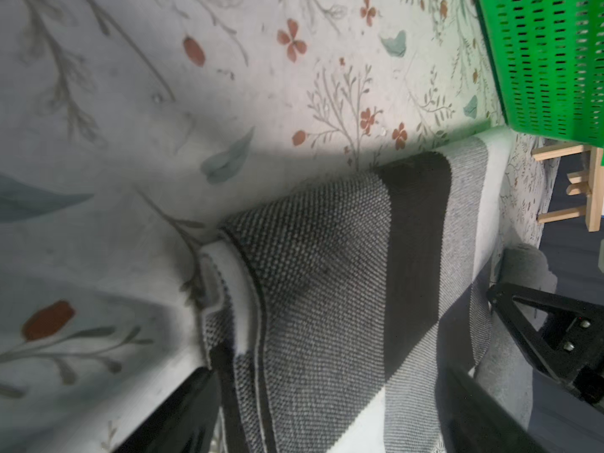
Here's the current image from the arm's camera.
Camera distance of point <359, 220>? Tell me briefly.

Point <359, 220> lies at roughly 12 cm from the camera.

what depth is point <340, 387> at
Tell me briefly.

The depth of point <340, 387> is 13 cm.

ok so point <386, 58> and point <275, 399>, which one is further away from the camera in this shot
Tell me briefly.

Out of point <386, 58> and point <275, 399>, the one further from the camera is point <386, 58>.

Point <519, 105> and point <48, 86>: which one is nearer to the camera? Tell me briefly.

Of point <48, 86> and point <519, 105>, the one nearer the lens is point <48, 86>.

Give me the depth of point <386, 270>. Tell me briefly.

Looking through the camera, point <386, 270> is about 14 cm away.

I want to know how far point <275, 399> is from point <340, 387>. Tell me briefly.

Point <275, 399> and point <340, 387> sit about 4 cm from each other.

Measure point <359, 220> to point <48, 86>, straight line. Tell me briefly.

Going straight from point <359, 220> to point <48, 86> covers 10 cm.

